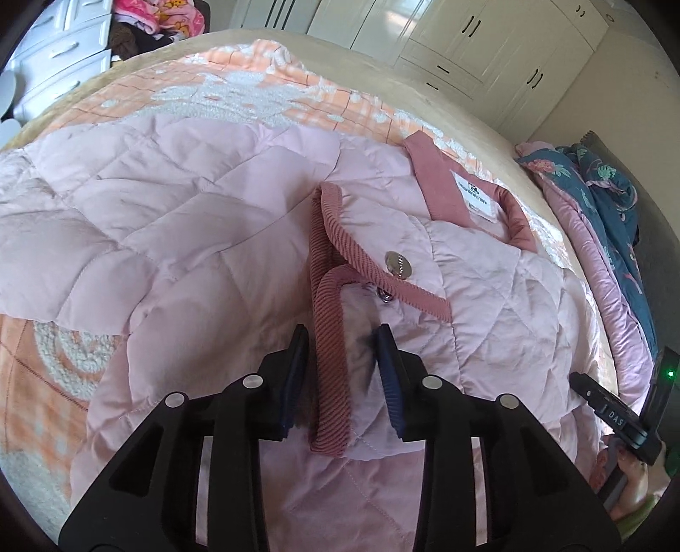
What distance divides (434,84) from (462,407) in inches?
100.55

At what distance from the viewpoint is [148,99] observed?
0.198 m

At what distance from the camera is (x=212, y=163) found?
0.148 meters

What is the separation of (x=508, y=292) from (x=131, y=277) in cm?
22.5

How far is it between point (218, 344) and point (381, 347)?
6.7cm

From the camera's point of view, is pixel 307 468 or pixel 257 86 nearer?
pixel 307 468

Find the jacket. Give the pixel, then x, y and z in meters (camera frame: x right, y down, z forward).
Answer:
(204, 237), at (-0.068, -0.017, 0.119)

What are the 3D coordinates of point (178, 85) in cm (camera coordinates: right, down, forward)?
(-21.4, -24.6, 23.3)

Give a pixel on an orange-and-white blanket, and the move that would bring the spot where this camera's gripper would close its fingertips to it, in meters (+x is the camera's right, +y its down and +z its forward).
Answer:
[238,89], offset (-0.139, -0.283, 0.145)

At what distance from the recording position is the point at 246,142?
0.174 metres

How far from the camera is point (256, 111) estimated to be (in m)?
0.260

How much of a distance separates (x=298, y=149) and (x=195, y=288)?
0.144m

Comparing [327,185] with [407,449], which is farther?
[327,185]

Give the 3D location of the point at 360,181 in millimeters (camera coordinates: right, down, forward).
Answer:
(17, -73, 206)

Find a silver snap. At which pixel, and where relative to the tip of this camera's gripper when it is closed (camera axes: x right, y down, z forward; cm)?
(399, 264), offset (2.9, -3.8, -0.6)

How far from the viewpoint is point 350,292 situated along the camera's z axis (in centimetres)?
11.4

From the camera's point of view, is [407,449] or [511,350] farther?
[511,350]

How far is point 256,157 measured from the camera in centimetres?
16.9

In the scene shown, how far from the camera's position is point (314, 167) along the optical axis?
19.1cm

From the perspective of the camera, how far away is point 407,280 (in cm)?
12.1
